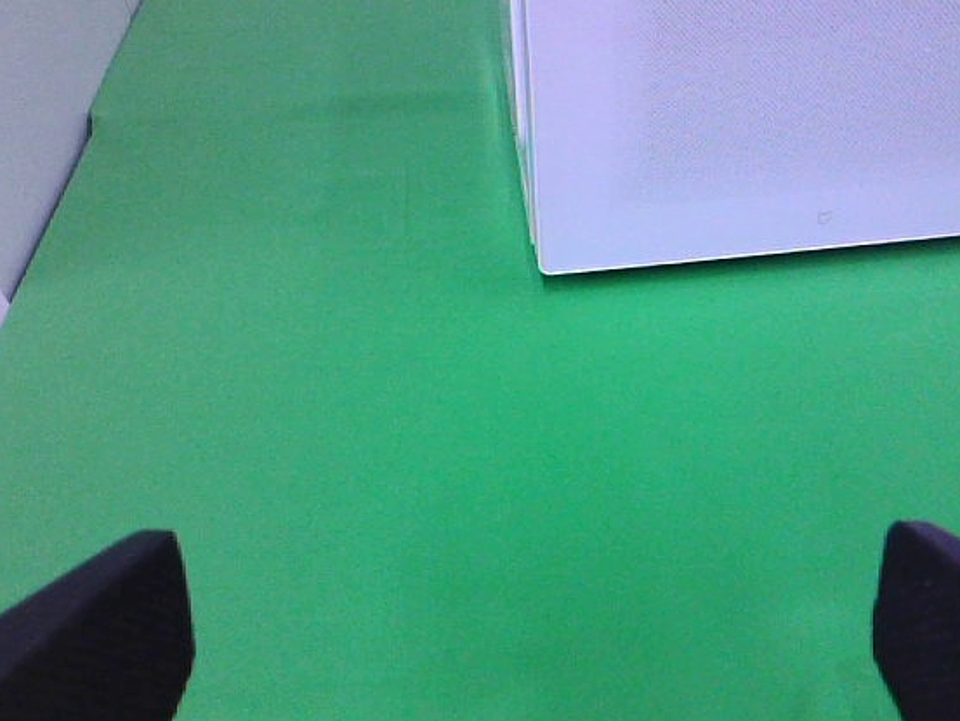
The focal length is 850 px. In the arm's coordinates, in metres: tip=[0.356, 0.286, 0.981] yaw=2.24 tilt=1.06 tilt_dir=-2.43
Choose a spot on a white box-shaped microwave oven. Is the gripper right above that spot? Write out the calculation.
White box-shaped microwave oven: pixel (696, 124)
Where the gripper would land: below the image
Gap right in the image ≈ 0.079 m
Gap up in the image ≈ 0.351 m
Image right, in the arm's axes = (cos(yaw), sin(yaw)) = (cos(2.24), sin(2.24)) = (-0.620, 0.784)
Image up, in the arm's axes = (-sin(yaw), cos(yaw)) = (-0.784, -0.620)
Move = gap right × image right + gap up × image up = 0.079 × (-0.620, 0.784) + 0.351 × (-0.784, -0.620) = (-0.324, -0.156) m
New position = tip + move = (0.356, 0.286) + (-0.324, -0.156) = (0.032, 0.130) m
Distance to move = √((-0.324)² + (-0.156)²) = 0.360 m
Lined up (within 0.02 m)? 0.360 ≥ 0.02, so no
